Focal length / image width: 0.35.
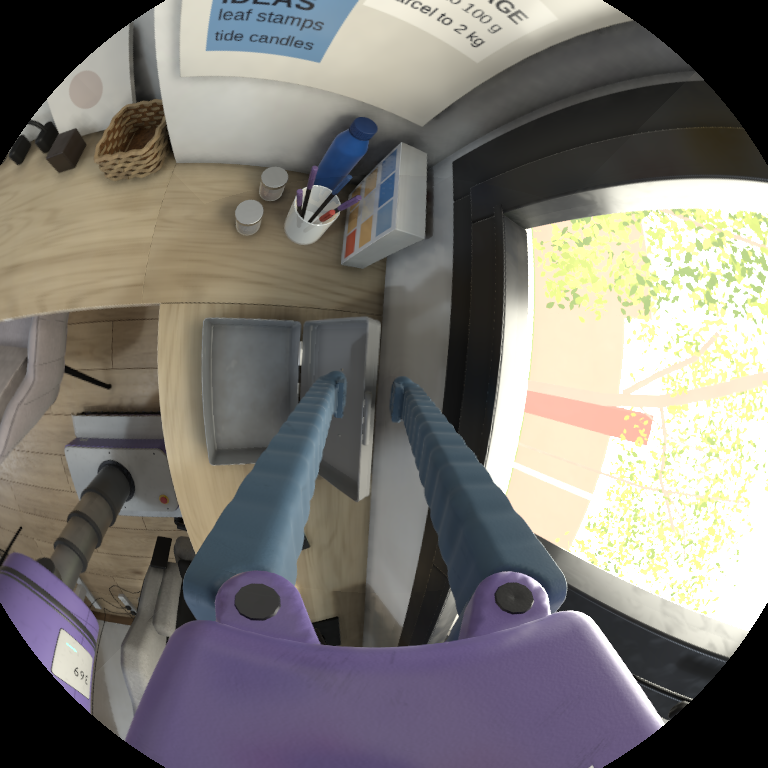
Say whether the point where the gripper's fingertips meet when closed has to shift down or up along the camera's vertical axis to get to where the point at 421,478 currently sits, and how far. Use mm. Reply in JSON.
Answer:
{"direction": "down", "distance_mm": 42}

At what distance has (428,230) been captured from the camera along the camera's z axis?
41.3cm

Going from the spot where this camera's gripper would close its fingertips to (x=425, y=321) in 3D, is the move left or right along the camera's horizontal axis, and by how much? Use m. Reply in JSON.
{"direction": "right", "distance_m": 0.087}

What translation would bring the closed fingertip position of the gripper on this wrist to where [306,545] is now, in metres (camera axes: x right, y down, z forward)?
(-0.169, 0.375, 0.238)

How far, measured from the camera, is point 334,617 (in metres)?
0.628

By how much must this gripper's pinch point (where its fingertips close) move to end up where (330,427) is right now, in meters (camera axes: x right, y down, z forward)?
(-0.070, 0.058, 0.123)

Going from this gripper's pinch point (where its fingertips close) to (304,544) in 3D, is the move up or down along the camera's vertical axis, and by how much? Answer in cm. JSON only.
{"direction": "down", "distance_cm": 37.1}

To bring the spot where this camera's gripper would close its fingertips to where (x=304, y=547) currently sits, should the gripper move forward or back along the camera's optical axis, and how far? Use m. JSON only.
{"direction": "forward", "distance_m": 0.237}

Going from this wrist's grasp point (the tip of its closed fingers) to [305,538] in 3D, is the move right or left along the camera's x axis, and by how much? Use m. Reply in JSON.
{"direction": "left", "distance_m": 0.168}

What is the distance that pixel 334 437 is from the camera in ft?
1.373

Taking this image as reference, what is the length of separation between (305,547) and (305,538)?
0.100ft

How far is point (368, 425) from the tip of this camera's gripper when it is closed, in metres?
0.044

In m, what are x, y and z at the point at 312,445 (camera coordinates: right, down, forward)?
(-0.035, 0.030, 0.126)

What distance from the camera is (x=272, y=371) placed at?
46.1 cm

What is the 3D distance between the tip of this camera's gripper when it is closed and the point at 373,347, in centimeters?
6.1

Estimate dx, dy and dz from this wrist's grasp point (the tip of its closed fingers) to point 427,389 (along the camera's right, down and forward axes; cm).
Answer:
(8.9, -0.4, 13.0)

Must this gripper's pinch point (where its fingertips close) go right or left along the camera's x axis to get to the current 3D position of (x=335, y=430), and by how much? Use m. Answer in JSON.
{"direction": "left", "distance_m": 0.059}

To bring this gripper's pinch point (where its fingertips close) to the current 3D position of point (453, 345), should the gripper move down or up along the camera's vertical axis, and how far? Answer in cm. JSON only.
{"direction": "up", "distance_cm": 6.5}
